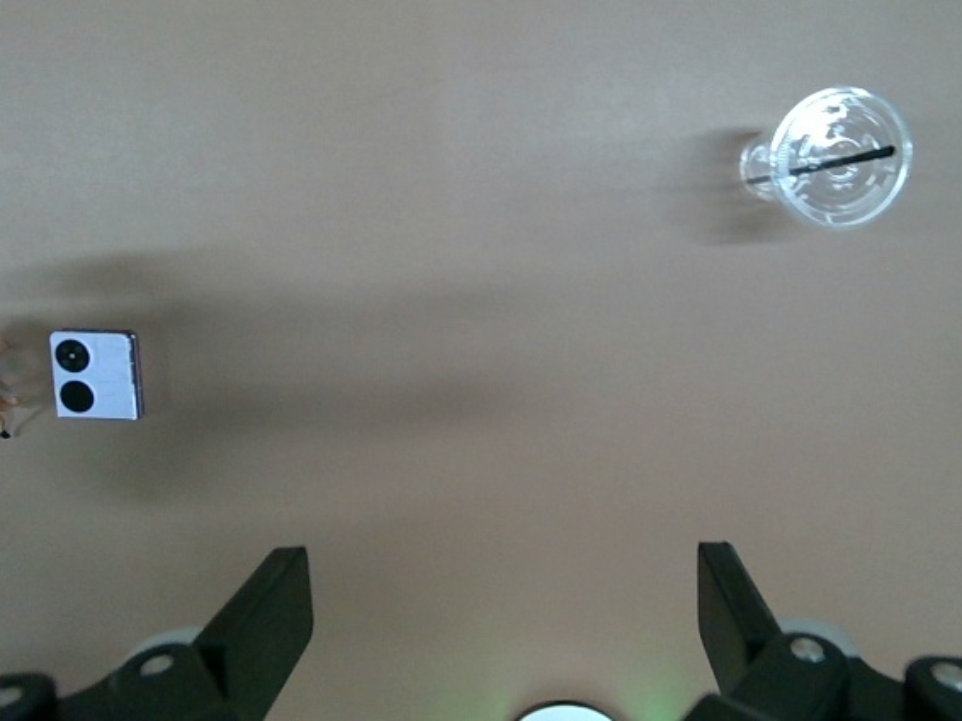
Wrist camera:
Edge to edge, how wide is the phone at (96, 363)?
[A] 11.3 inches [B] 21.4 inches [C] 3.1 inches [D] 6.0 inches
C

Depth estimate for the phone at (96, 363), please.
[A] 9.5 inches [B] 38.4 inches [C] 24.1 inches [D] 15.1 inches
C

